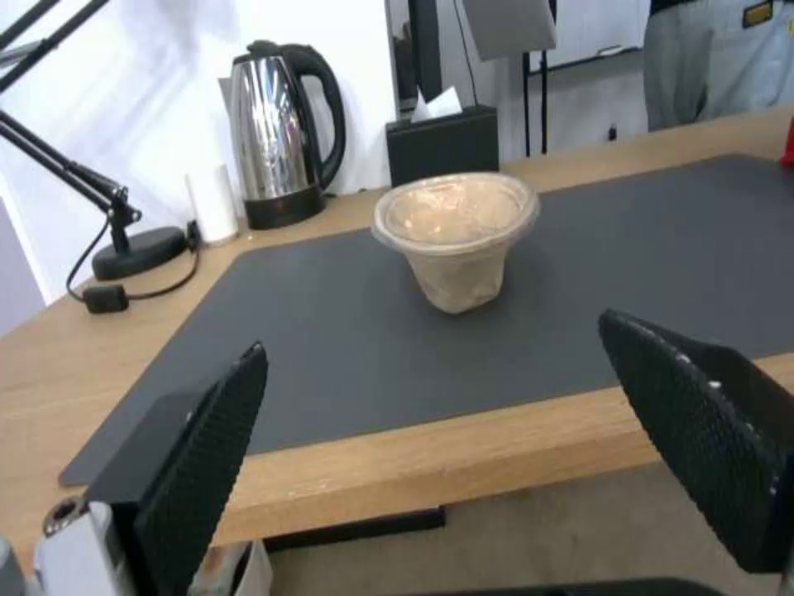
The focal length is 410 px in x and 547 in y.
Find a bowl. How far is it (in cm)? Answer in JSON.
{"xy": [456, 224], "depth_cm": 44.4}
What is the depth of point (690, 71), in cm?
103.7
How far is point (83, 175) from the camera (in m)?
0.638
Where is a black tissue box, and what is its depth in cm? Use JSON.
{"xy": [453, 143], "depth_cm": 71.9}
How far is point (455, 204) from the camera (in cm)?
45.3
